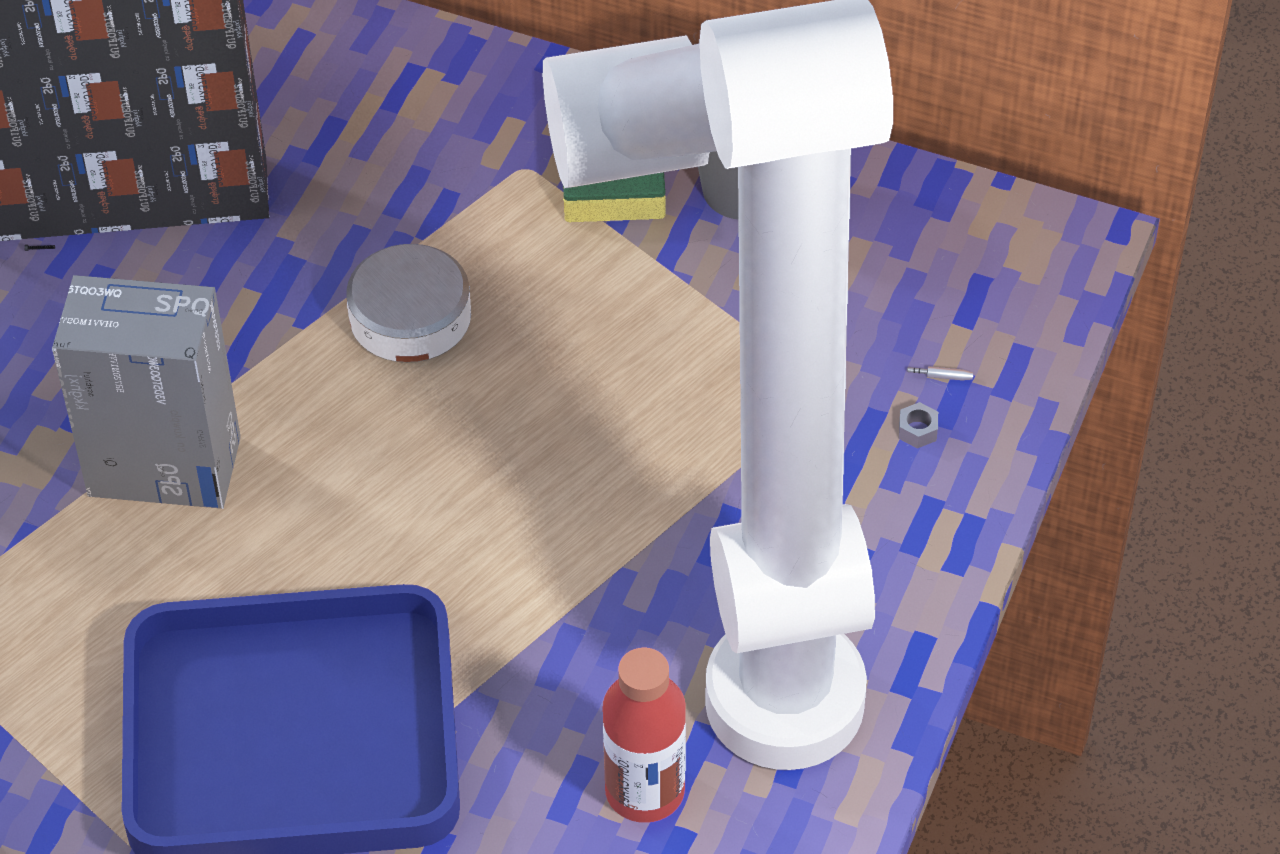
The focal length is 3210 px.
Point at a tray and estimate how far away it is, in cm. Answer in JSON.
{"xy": [290, 724], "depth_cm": 203.5}
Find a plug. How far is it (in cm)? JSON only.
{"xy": [943, 373], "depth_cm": 220.0}
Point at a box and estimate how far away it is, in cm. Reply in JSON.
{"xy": [148, 391], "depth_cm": 204.7}
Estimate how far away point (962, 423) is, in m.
2.182
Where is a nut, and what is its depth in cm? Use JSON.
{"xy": [922, 416], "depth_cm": 217.7}
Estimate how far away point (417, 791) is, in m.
2.004
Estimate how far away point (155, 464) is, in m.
2.109
